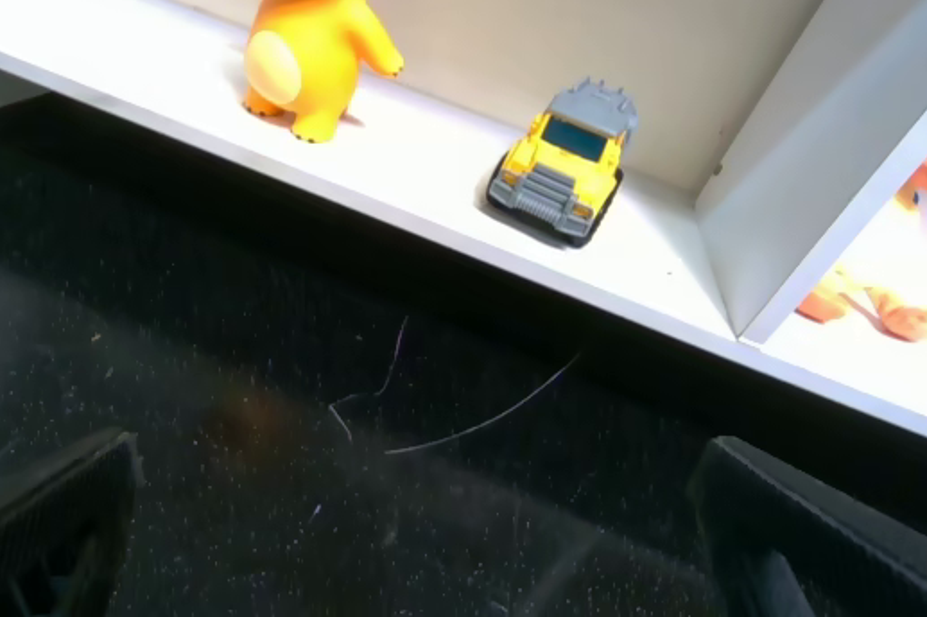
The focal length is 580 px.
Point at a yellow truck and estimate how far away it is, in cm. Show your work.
Pixel: (556, 180)
Edge pixels: (528, 133), (621, 180)
Size in the image = sqrt((621 - 528)^2 + (180 - 133)^2) = 104 px
Real size: about 5.5 cm
Depth = focal length * real size / size in the image = 580 * 5.5 / 104 = 30.7 cm
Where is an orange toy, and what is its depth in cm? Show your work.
Pixel: (316, 33)
Edge pixels: (246, 57), (402, 57)
Size in the image = 402 - 246 = 156 px
Real size: about 8.6 cm
Depth = focal length * real size / size in the image = 580 * 8.6 / 156 = 32.0 cm
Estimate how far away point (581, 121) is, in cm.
29.3
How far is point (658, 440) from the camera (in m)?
0.35
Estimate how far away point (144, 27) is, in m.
0.42
